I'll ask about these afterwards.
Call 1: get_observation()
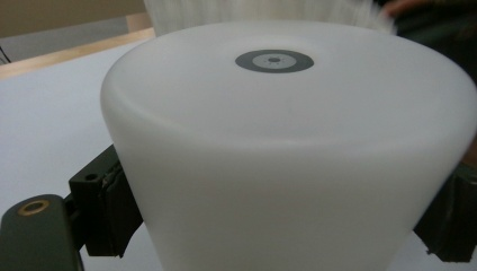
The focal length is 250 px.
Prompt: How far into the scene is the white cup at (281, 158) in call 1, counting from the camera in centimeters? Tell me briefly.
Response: Around 4.6 cm.

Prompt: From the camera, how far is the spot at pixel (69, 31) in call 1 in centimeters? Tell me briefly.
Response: That's 134.1 cm.

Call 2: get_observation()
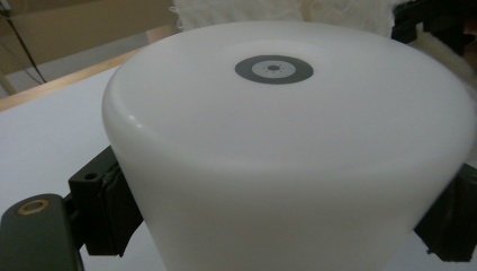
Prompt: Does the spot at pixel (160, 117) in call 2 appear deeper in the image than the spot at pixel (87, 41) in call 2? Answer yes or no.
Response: No.

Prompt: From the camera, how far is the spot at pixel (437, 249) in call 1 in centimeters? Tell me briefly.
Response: Roughly 7.4 cm.

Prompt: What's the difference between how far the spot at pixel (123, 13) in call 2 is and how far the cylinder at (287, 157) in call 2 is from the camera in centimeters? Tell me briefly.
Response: 135.7 cm farther.

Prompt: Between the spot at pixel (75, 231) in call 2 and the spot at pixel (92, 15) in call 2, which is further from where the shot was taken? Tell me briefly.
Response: It would be the spot at pixel (92, 15) in call 2.

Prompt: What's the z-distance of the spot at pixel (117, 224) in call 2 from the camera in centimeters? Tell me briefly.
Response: Roughly 7.3 cm.

